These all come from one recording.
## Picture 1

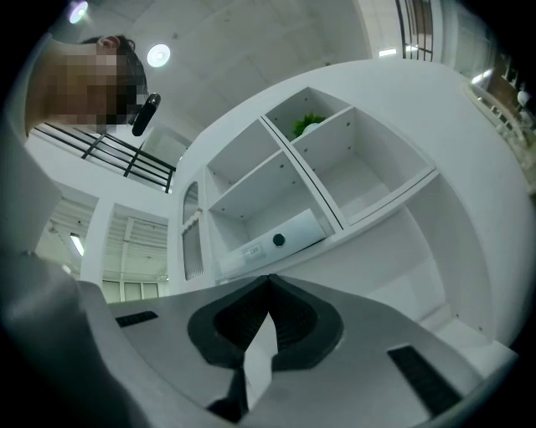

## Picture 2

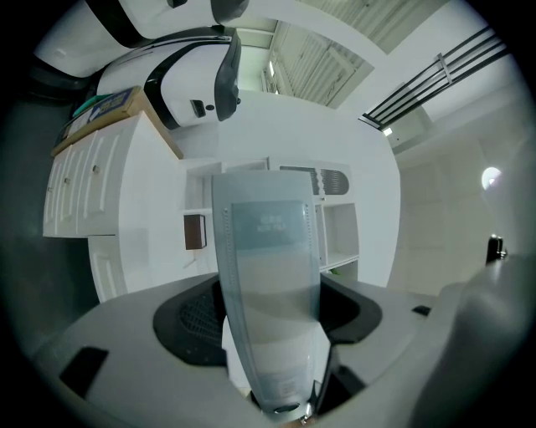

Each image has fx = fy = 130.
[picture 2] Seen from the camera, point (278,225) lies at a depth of 0.3 ft.
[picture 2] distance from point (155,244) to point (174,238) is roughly 0.5 ft
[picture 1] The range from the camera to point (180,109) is 8.7 ft.
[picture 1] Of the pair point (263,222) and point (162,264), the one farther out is point (162,264).
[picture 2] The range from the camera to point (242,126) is 3.1 ft.
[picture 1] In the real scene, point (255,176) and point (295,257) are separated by 1.0 ft, point to point.
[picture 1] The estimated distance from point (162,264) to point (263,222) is 8.7 ft.
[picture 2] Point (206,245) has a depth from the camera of 2.5 ft.
